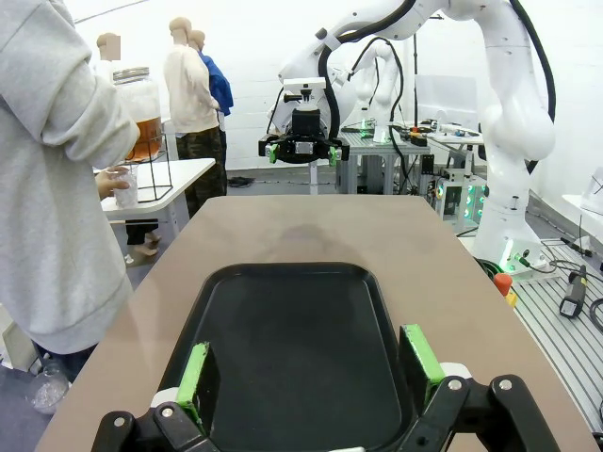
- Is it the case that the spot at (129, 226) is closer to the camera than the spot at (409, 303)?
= no
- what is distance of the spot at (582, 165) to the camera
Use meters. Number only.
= 1.943
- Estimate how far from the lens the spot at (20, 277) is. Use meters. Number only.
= 0.364
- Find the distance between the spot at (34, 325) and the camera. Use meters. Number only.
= 0.399
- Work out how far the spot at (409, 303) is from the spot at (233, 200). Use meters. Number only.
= 0.552
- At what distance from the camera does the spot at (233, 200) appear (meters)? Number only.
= 0.857
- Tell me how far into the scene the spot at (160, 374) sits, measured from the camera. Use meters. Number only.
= 0.357
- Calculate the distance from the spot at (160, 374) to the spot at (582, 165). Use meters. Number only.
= 2.861
